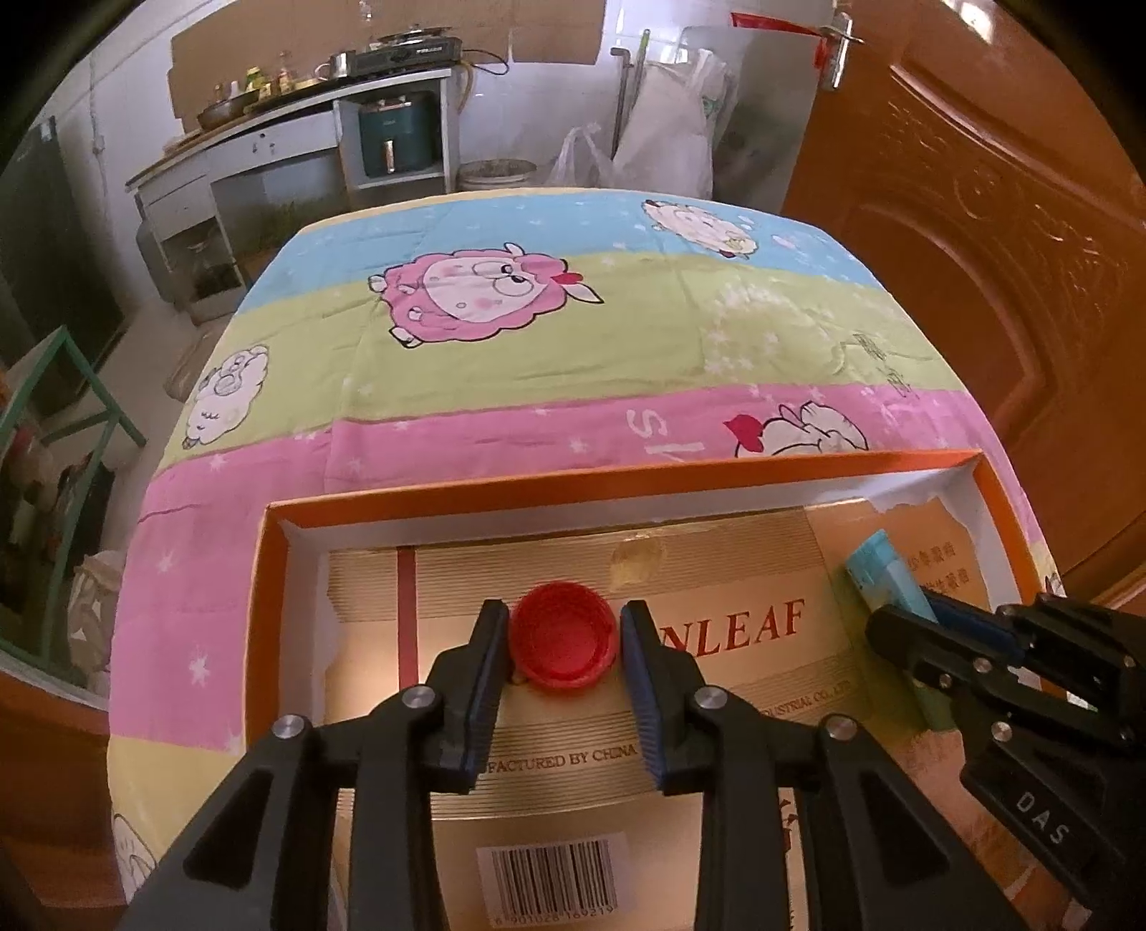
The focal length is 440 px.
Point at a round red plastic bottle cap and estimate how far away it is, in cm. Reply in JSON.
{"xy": [563, 628], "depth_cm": 12.3}
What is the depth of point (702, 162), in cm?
88.5
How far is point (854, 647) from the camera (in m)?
0.13
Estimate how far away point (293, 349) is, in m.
0.20
